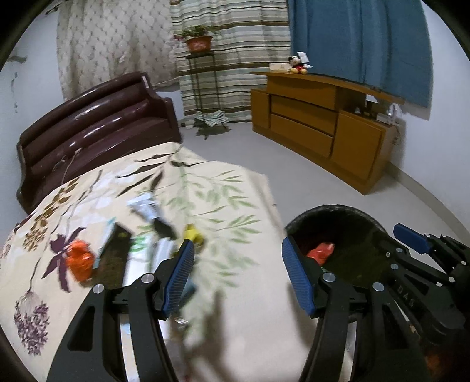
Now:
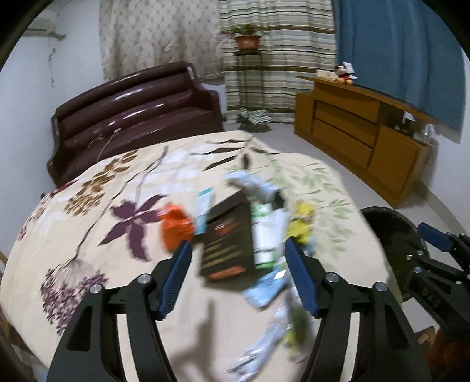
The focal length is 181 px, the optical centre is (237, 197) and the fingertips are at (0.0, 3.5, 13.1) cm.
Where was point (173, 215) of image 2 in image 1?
[75, 252]
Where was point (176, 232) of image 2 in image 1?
[76, 268]
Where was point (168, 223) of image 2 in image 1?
[68, 261]
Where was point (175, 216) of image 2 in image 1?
[76, 253]
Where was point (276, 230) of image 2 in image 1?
[153, 265]
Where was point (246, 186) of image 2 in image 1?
[141, 213]
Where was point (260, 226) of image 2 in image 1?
[132, 263]
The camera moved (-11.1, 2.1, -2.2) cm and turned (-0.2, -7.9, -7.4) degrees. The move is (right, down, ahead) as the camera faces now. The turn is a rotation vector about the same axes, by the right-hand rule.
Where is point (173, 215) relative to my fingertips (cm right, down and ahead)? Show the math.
Match in image 1: (75, 252)
Lens distortion: too large to triangulate
Estimated depth ≈ 19.0 cm
Right of the camera ≈ -7.1 cm
Down from the camera ≈ 2.0 cm
Offset = (right, down, depth) − fingertips = (-7.1, 2.0, 19.0) − (0.0, 3.5, 13.1) = (-7.1, -1.5, 5.9) cm
Between the fingers? no
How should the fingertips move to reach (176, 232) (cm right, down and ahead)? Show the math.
Match in image 1: (76, 268)
Lens distortion: too large to triangulate
Estimated depth ≈ 17.9 cm
Right of the camera ≈ -6.5 cm
Down from the camera ≈ 3.6 cm
Offset = (right, down, depth) − fingertips = (-6.5, 3.6, 17.9) − (0.0, 3.5, 13.1) = (-6.5, 0.1, 4.8) cm
Between the fingers? no
